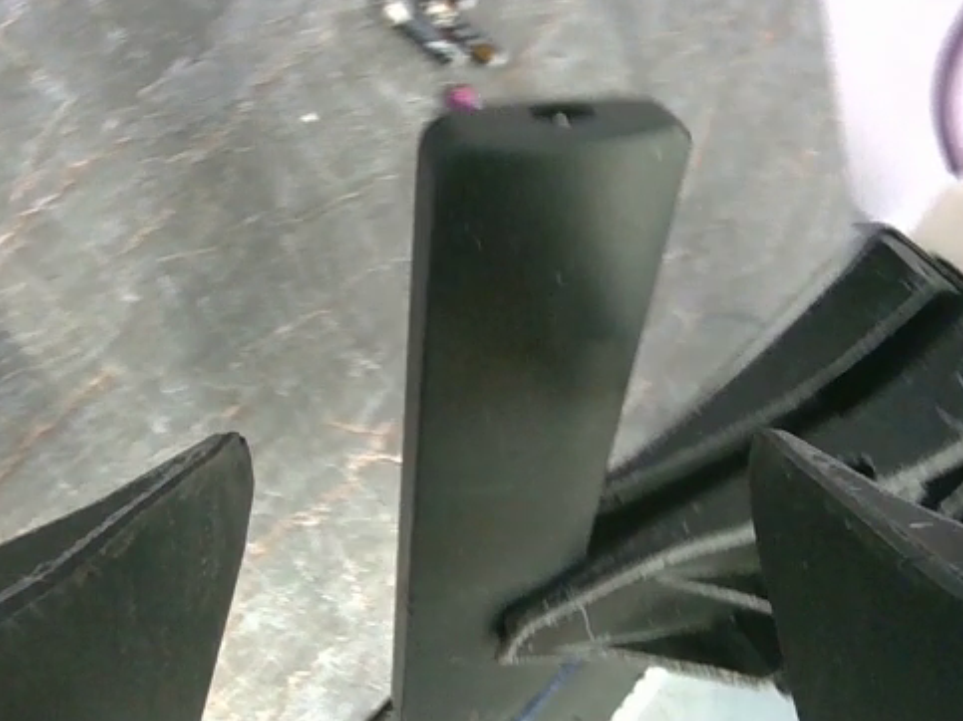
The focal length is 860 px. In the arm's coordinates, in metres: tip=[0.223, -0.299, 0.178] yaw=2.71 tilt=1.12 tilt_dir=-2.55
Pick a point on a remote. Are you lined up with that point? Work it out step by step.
Remote: pixel (529, 381)
Going straight down, the gripper lands at: (497, 448)
Offset right in the picture ≈ -0.009 m, ignoring height (the point only appears right of the landing spot because of the viewpoint)
Offset up in the picture ≈ 0.012 m
Picture right, in the arm's axes = (cos(yaw), sin(yaw)) = (cos(2.71), sin(2.71)) = (-0.908, 0.418)
Picture up, in the arm's axes = (-sin(yaw), cos(yaw)) = (-0.418, -0.908)
Move = offset right · picture right + offset up · picture up = -0.009 · (-0.908, 0.418) + 0.012 · (-0.418, -0.908) = (0.003, -0.015) m
Goal = tip + move = (0.223, -0.299) + (0.003, -0.015) = (0.226, -0.314) m
Distance to move = √(0.003² + (-0.015)²) = 0.015 m
Lined up (within 0.02 m)? 0.015 < 0.02, so yes
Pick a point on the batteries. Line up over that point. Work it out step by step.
Batteries: pixel (435, 20)
Going straight down, the gripper lands at: (497, 448)
Offset right in the picture ≈ 0.126 m, ignoring height (the point only appears left of the landing spot because of the viewpoint)
Offset up in the picture ≈ 0.147 m
Picture right, in the arm's axes = (cos(yaw), sin(yaw)) = (cos(2.71), sin(2.71)) = (-0.908, 0.418)
Picture up, in the arm's axes = (-sin(yaw), cos(yaw)) = (-0.418, -0.908)
Move = offset right · picture right + offset up · picture up = 0.126 · (-0.908, 0.418) + 0.147 · (-0.418, -0.908) = (-0.176, -0.081) m
Goal = tip + move = (0.223, -0.299) + (-0.176, -0.081) = (0.047, -0.380) m
Distance to move = √((-0.176)² + (-0.081)²) = 0.194 m
Already lined up (within 0.02 m)? 0.194 ≥ 0.02, so no
